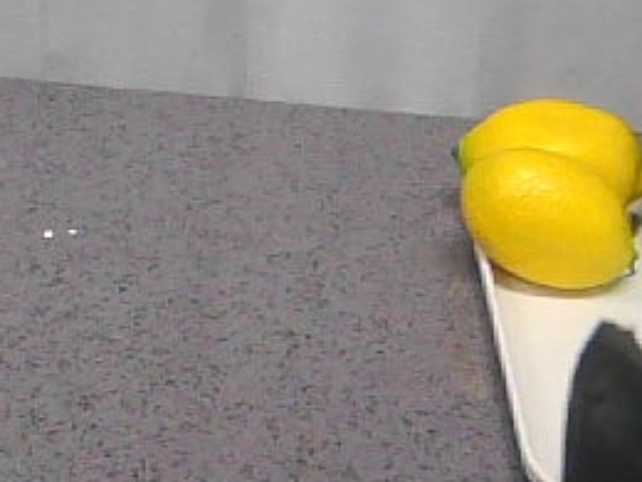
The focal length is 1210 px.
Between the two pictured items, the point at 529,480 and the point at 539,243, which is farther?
the point at 539,243

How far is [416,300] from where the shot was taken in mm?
553

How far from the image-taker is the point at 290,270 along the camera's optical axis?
56.5 cm

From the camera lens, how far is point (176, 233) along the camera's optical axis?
1.917 ft

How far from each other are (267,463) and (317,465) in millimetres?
18

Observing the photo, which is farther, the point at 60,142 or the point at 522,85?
the point at 522,85

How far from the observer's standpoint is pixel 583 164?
1.866 ft

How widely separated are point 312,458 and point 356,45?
337 millimetres

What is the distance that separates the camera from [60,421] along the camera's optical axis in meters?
0.46

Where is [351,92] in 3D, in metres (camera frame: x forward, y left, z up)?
(0.738, -0.019, 0.091)

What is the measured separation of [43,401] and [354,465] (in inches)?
4.80

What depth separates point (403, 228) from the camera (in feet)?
2.00

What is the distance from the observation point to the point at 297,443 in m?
0.46

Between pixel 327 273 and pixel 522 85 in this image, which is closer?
pixel 327 273

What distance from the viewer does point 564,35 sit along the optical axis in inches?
28.45

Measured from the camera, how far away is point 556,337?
53.5 cm

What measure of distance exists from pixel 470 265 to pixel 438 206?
60 millimetres

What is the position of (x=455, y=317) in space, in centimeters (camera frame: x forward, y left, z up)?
(54.2, -5.9, -3.4)

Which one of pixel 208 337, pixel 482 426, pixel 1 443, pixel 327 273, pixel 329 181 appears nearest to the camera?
pixel 1 443

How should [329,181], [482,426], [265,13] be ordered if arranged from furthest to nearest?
[265,13] → [329,181] → [482,426]

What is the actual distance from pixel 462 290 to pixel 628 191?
9.4 cm

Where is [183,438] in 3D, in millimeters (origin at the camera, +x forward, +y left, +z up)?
(453, 51, -74)

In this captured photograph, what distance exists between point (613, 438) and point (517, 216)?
0.44 m
